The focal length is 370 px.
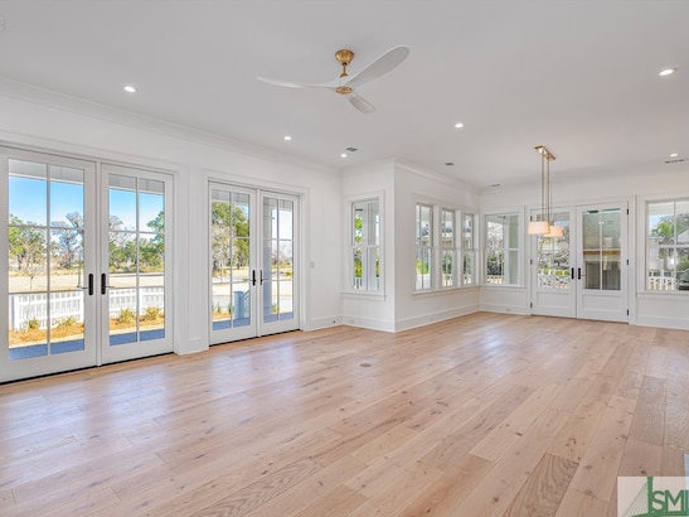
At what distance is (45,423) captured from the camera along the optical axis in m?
2.75

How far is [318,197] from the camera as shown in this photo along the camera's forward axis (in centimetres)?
649

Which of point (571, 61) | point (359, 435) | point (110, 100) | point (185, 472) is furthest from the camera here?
point (110, 100)

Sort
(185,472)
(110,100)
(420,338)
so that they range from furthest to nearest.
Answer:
1. (420,338)
2. (110,100)
3. (185,472)

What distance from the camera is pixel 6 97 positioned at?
3556 millimetres

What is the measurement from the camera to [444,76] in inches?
135

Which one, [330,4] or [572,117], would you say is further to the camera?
[572,117]

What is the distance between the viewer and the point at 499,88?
368cm

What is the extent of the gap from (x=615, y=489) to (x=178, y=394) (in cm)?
326

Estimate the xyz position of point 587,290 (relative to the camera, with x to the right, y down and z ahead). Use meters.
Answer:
(4.87, 0.65, 7.35)

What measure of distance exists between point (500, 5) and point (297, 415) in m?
3.29

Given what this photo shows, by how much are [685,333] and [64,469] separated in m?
8.20

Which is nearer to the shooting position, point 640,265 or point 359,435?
point 359,435

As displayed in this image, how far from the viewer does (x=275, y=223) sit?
236 inches

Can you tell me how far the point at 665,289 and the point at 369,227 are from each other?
5.42 metres

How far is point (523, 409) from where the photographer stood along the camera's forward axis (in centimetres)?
299

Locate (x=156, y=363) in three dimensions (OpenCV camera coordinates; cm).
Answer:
(-222, 125, 432)

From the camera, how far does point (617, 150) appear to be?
5707mm

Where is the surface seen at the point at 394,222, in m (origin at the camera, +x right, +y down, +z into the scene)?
(0.84, -0.60, 6.16)

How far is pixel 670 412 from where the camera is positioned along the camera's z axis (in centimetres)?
290

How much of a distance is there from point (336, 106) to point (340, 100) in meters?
0.18

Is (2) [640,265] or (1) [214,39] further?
(2) [640,265]

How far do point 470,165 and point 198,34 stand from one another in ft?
16.8
